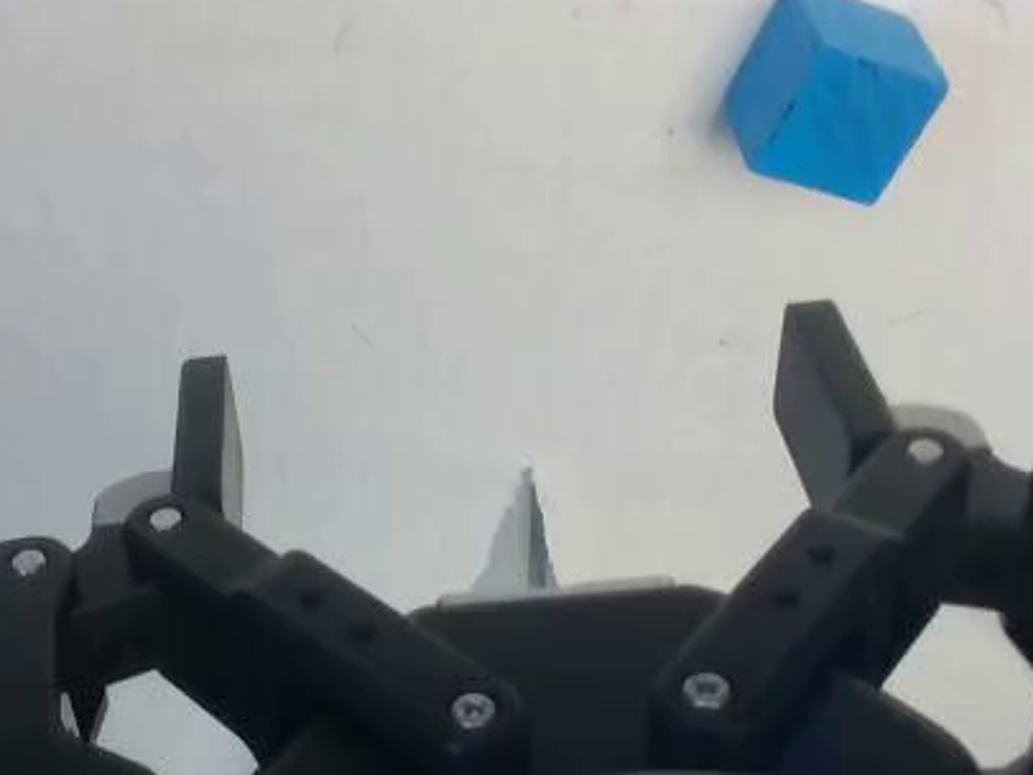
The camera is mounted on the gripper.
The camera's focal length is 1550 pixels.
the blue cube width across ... 0.069 m
